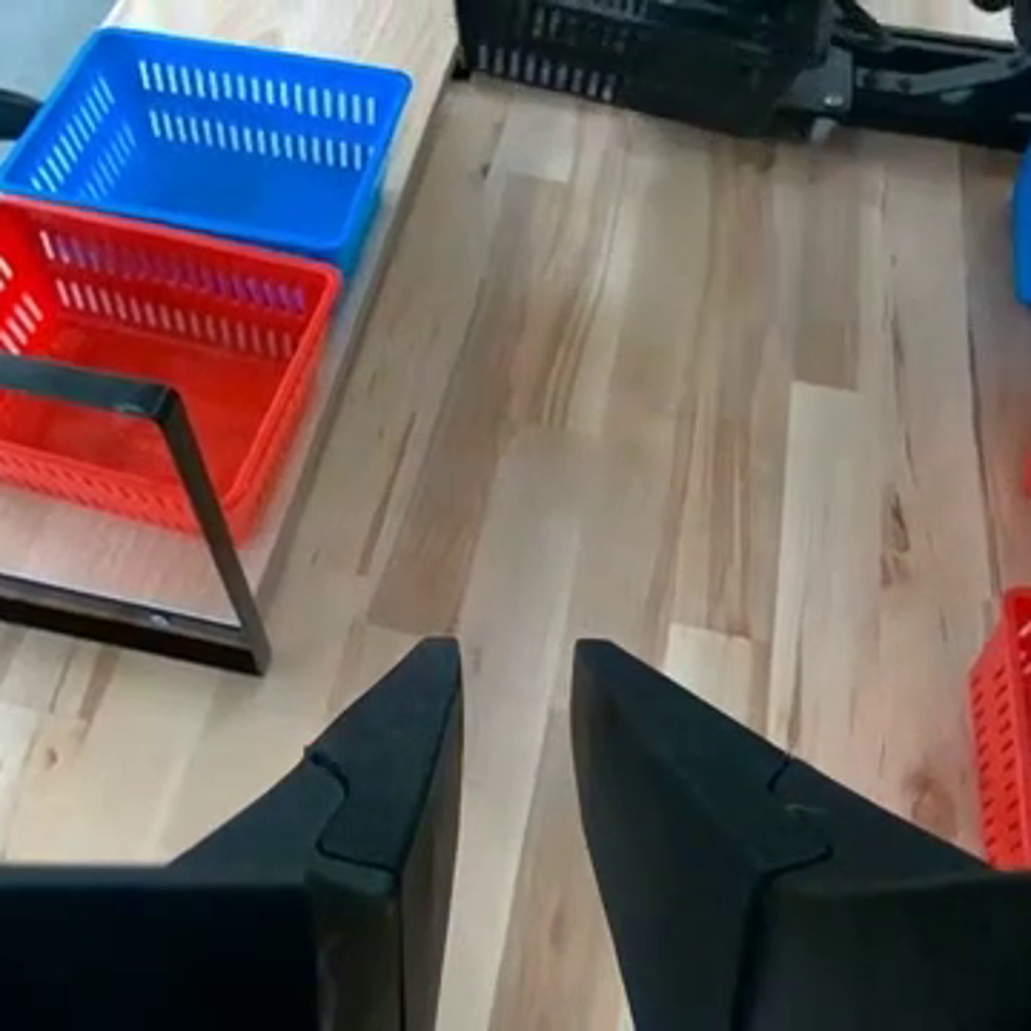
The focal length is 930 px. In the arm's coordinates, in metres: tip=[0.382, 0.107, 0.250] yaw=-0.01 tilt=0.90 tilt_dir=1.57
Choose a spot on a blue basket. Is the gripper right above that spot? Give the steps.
Blue basket: pixel (207, 138)
Spot straight below the gripper: (486, 957)
Gap right in the picture ≈ -0.137 m
Gap up in the picture ≈ 0.370 m
Picture right, in the arm's axes = (cos(yaw), sin(yaw)) = (cos(-0.01), sin(-0.01)) = (1.000, -0.010)
Picture up, in the arm's axes = (-sin(yaw), cos(yaw)) = (0.010, 1.000)
Move = gap right * picture right + gap up * picture up = -0.137 * (1.000, -0.010) + 0.370 * (0.010, 1.000) = (-0.133, 0.371) m
Goal = tip + move = (0.382, 0.107) + (-0.133, 0.371) = (0.249, 0.478) m
Distance to move = sqrt((-0.133)^2 + 0.371^2) = 0.394 m
Lined up (within 0.02 m)? 0.394 >= 0.02, so no
